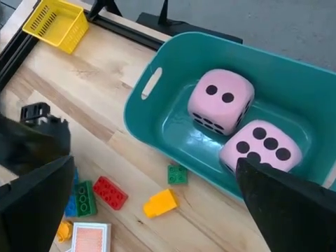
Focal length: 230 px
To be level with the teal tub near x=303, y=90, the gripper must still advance 21.5 centimeters.
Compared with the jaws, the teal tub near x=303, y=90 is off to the right.
